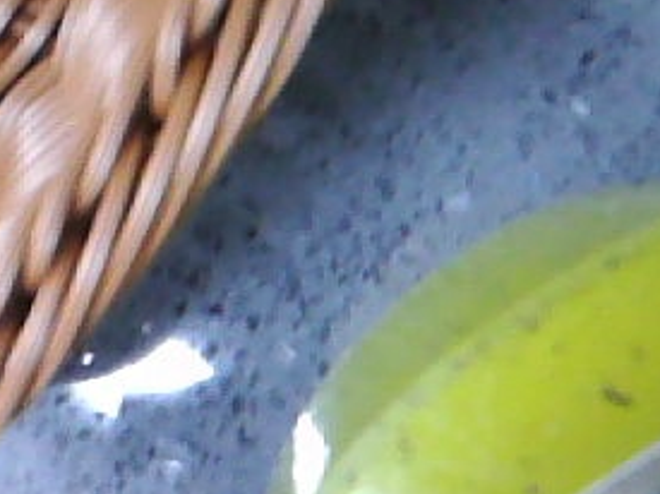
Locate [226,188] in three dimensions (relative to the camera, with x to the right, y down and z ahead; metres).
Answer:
(-0.017, -0.010, 0.197)

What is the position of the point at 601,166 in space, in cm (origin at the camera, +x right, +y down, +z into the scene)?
(4.4, -1.3, 19.4)

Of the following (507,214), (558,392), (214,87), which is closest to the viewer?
(558,392)

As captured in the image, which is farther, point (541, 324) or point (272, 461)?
point (272, 461)

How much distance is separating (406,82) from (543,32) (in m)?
0.023

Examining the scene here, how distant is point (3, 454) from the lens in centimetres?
20.0

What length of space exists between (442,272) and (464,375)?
0.134 ft

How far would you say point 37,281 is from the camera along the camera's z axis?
13.3 centimetres

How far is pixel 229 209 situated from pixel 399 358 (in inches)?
3.89

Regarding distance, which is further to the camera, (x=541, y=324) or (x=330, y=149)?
(x=330, y=149)

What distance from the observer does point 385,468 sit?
8.8cm

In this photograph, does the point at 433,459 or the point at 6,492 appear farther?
the point at 6,492

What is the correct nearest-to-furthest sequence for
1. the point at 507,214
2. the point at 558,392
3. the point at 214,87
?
the point at 558,392 < the point at 214,87 < the point at 507,214

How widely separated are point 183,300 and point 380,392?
0.347 feet

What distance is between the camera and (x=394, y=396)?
0.091 m

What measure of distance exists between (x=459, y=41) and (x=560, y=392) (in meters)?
0.118

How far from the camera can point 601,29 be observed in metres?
0.194

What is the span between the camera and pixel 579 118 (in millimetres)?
195

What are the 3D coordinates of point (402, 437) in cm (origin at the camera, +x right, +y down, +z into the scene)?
(0.5, 1.4, 8.8)

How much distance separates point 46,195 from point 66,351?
1.8cm

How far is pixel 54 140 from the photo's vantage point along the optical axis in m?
0.164

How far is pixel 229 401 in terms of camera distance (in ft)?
0.649

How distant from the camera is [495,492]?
3.44 inches
